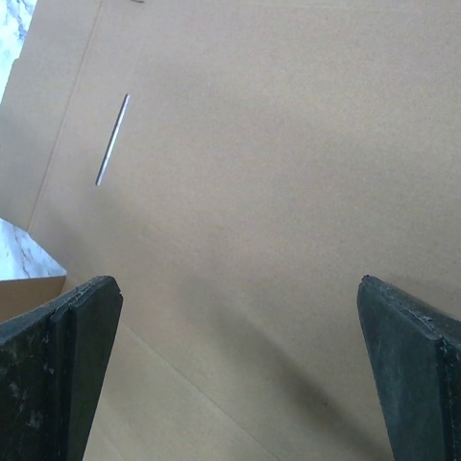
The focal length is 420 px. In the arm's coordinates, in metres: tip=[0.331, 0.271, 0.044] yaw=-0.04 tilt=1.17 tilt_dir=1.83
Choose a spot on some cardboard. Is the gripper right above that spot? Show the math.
Cardboard: pixel (406, 141)
Where the gripper would land: (283, 290)
Error right in the image: about 0.055 m
Error up in the image: about 0.051 m
Image right, in the arm's axes = (cos(yaw), sin(yaw)) = (cos(-0.04), sin(-0.04)) = (0.999, -0.040)
Image up, in the arm's axes = (-sin(yaw), cos(yaw)) = (0.040, 0.999)
Move = error right * image right + error up * image up = 0.055 * (0.999, -0.040) + 0.051 * (0.040, 0.999) = (0.057, 0.049) m
New position = tip + move = (0.331, 0.271) + (0.057, 0.049) = (0.388, 0.320) m
Distance to move = sqrt(0.057^2 + 0.049^2) = 0.075 m
Lined up (within 0.02 m)? 0.075 >= 0.02, so no
